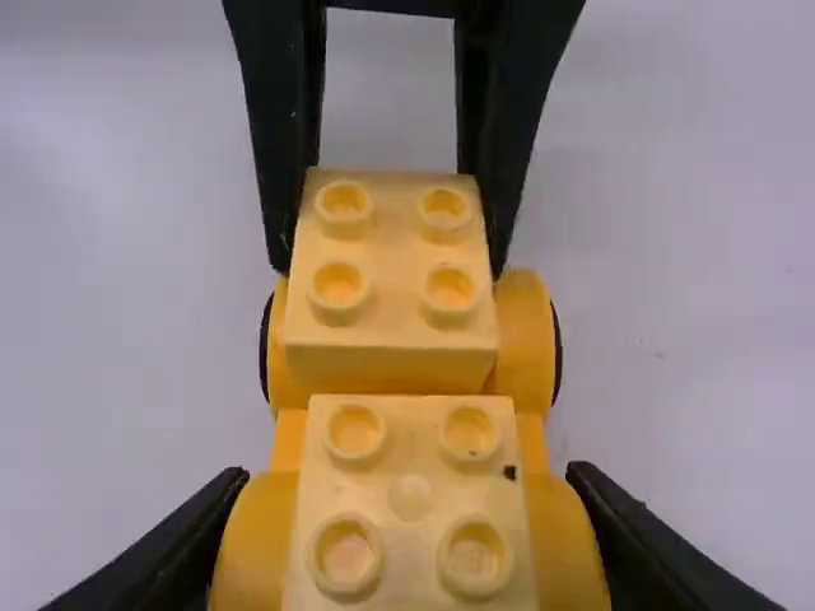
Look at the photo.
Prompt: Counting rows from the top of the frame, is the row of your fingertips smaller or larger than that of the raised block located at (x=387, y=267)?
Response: Larger

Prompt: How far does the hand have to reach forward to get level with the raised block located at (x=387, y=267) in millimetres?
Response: Approx. 6 millimeters

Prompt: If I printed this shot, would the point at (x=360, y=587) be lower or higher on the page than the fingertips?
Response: Lower

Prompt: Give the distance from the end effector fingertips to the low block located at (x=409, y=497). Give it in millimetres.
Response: Approx. 29 millimeters

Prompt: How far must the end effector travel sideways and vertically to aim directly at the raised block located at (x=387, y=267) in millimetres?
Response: Left 4 millimeters, then up 43 millimeters

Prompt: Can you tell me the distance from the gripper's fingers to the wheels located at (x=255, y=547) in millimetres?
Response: Approx. 34 millimeters

